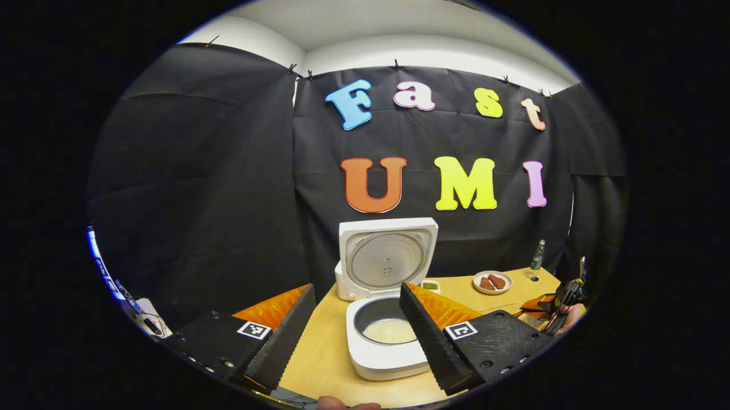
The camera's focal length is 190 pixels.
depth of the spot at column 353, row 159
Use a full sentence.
The picture puts the spot at column 353, row 159 at a depth of 0.849 m.
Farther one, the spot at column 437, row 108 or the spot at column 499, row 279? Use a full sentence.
In this photo, of the spot at column 437, row 108 and the spot at column 499, row 279, the more distant one is the spot at column 437, row 108.
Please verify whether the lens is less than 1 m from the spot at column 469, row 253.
Yes.
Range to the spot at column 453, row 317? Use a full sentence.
The camera depth at the spot at column 453, row 317 is 0.080 m.
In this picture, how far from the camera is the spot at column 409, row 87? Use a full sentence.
From the lens, the spot at column 409, row 87 is about 0.752 m away.
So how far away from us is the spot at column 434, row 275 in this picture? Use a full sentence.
Relative to the camera, the spot at column 434, row 275 sits at a depth of 0.824 m.
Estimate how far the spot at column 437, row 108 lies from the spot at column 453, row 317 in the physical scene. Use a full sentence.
The distance separating the spot at column 453, row 317 and the spot at column 437, row 108 is roughly 0.982 m.
